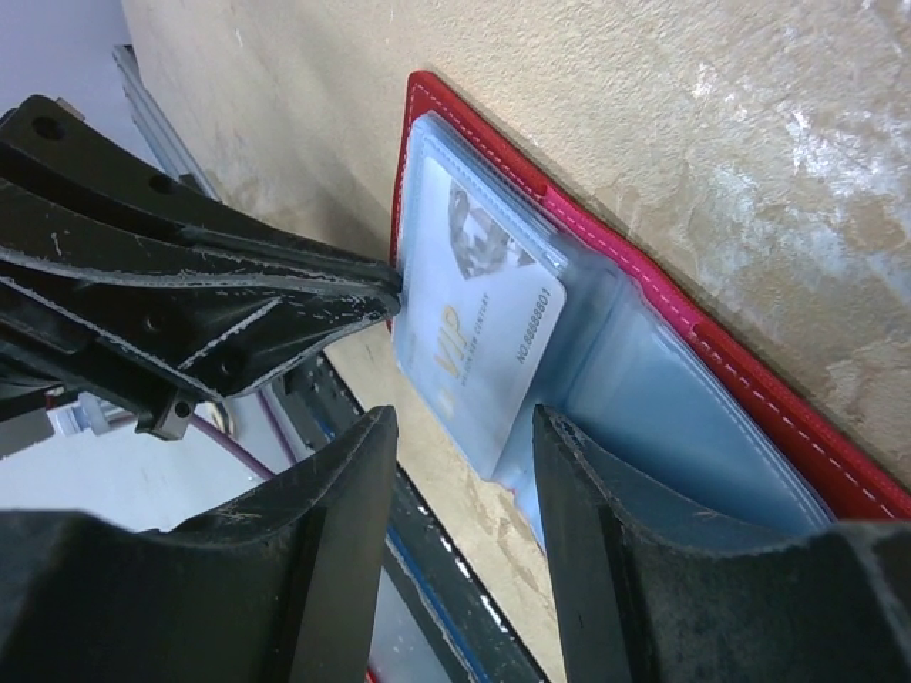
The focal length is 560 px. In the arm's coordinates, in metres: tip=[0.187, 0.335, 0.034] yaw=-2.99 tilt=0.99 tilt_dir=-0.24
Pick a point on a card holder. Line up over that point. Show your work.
Card holder: at (649, 376)
Where the gripper would land: (491, 404)
Gap right in the image: about 0.043 m
Gap up in the image: about 0.031 m
Image right, in the arm's axes = (cos(yaw), sin(yaw)) = (cos(-2.99), sin(-2.99)) = (-0.989, -0.151)
Image up, in the arm's axes = (-sin(yaw), cos(yaw)) = (0.151, -0.989)
Move = gap right * image right + gap up * image up = 0.043 * (-0.989, -0.151) + 0.031 * (0.151, -0.989) = (-0.038, -0.037) m
Target = tip + move = (0.187, 0.335) + (-0.038, -0.037) = (0.149, 0.298) m
Length of the move = sqrt((-0.038)^2 + (-0.037)^2) = 0.053 m
Lined up already (within 0.02 m)? 0.053 >= 0.02, so no
